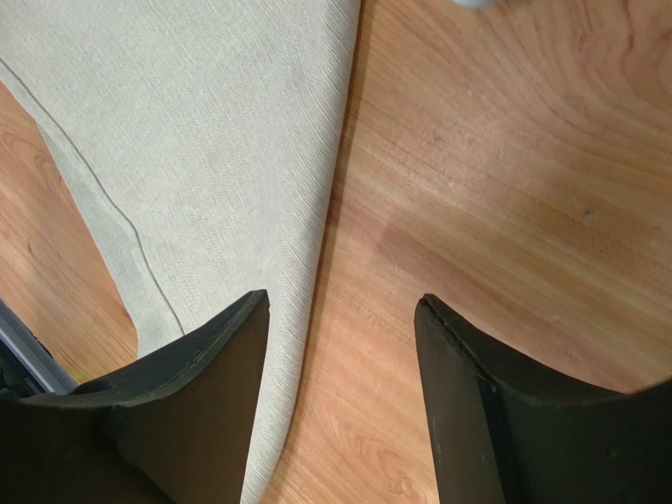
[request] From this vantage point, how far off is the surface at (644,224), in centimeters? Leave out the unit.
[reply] 13.0
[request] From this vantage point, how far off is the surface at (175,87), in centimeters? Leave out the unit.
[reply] 22.0
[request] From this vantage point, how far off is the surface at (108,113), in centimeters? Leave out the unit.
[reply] 25.4
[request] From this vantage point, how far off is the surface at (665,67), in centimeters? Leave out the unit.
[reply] 11.8
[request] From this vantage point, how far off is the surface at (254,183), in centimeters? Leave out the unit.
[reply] 20.8
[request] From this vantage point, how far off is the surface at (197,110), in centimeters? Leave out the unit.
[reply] 21.6
